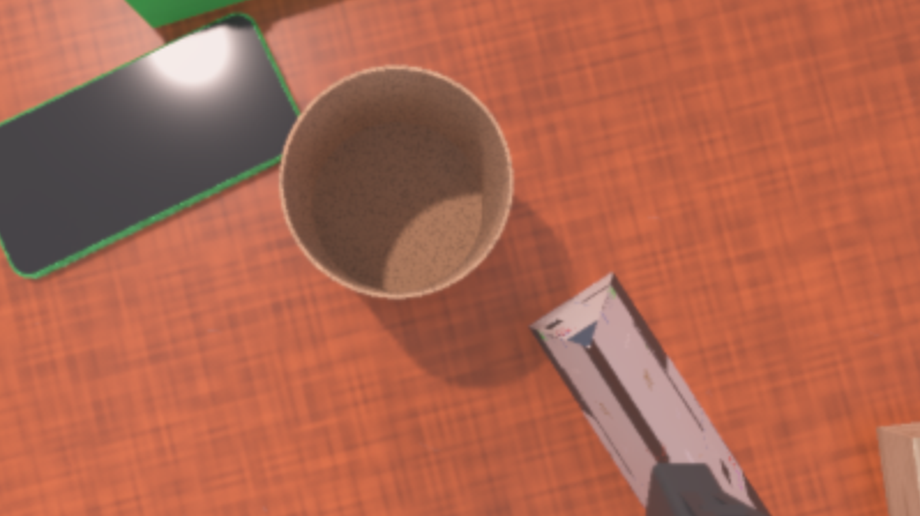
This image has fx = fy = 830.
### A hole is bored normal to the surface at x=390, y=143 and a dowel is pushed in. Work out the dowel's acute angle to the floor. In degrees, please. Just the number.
90

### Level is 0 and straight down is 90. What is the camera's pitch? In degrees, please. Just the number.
86

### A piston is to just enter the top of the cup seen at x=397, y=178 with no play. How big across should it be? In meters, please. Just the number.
0.084

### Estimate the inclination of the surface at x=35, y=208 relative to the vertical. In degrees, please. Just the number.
90

